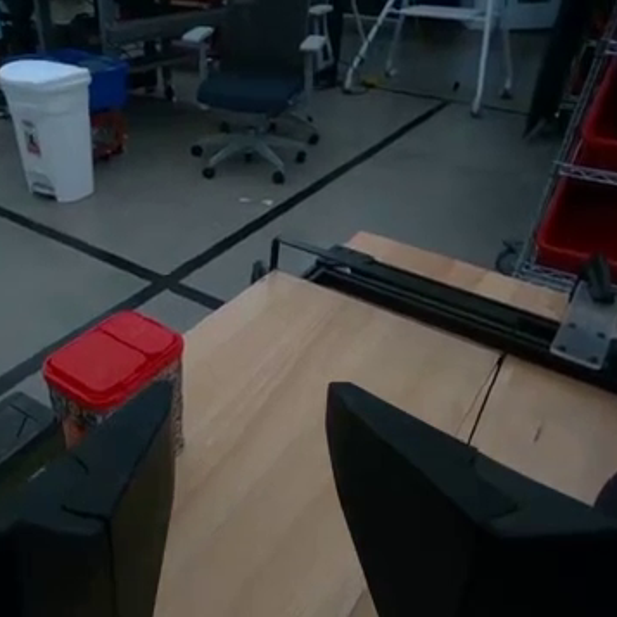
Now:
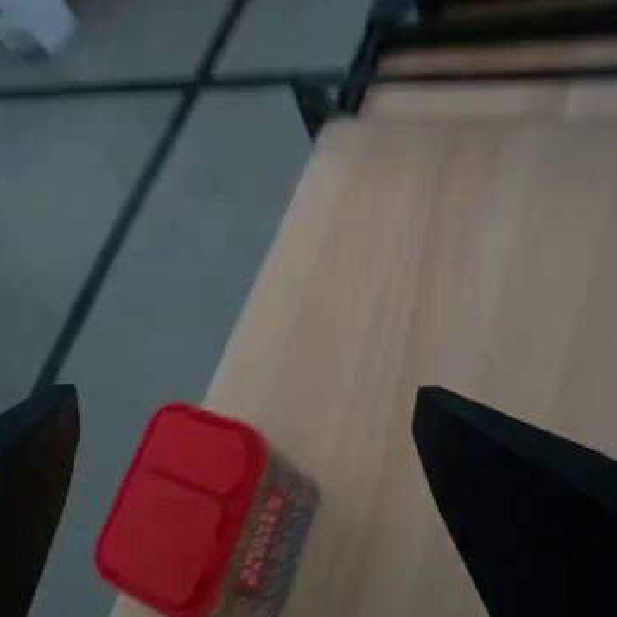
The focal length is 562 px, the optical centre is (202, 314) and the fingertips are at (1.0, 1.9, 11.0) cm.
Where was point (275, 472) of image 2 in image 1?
[179, 381]
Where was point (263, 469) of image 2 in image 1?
[177, 358]
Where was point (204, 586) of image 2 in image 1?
[118, 388]
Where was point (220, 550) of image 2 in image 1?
[136, 376]
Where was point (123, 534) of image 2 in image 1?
[73, 354]
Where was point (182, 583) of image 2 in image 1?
[104, 381]
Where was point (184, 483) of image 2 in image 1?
[123, 342]
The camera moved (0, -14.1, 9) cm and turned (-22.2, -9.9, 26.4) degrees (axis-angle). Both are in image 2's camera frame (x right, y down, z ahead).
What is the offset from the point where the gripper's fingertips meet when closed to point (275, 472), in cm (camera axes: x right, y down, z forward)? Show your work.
Same point in image 1: (179, 381)
Lens distortion: small
Corrected for the turn = (179, 381) rotated by (22.2, 9.9, -26.4) degrees = (257, 147)
Parallax in y = 147 - 472 = -325 px
Pixels from centre = 147 - 314 = -167 px
Depth = (focal length · move down - pixels from centre · move ahead) / parallax = (562 · (-14.1) - (-167) · 9) / (-325) = (-7924.2 - (-1503)) / (-325) = -6421.2 / (-325) = 19.8 cm
Right of the camera = (x - centre x) · depth / focal length = (275 - 202) · 19.8 / 562 = 2.6 cm
Down from the camera = (y - centre y) · depth / focal length = (472 - 314) · 19.8 / 562 = 5.6 cm
From the fingertips = (right, down, depth) - fingertips = (2.6, 5.6, 19.8) - (1.0, 1.9, 11.0) = (1.6, 3.7, 8.8) cm
Would the fingertips close on that exact spot? no
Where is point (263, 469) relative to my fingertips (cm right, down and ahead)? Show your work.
Same point in image 1: (177, 358)
Lens distortion: small
Corrected for the turn = (177, 358) rotated by (22.2, 9.9, -26.4) degrees = (245, 125)
Parallax in y = 125 - 469 = -344 px
Pixels from centre = 125 - 314 = -189 px
Depth = (focal length · move down - pixels from centre · move ahead) / parallax = (562 · (-14.1) - (-189) · 9) / (-344) = (-7924.2 - (-1701)) / (-344) = -6223.2 / (-344) = 18.1 cm
Right of the camera = (x - centre x) · depth / focal length = (263 - 202) · 18.1 / 562 = 2.0 cm
Down from the camera = (y - centre y) · depth / focal length = (469 - 314) · 18.1 / 562 = 5.0 cm
From the fingertips = (right, down, depth) - fingertips = (2.0, 5.0, 18.1) - (1.0, 1.9, 11.0) = (1.0, 3.1, 7.1) cm
Would the fingertips close on that exact spot? no
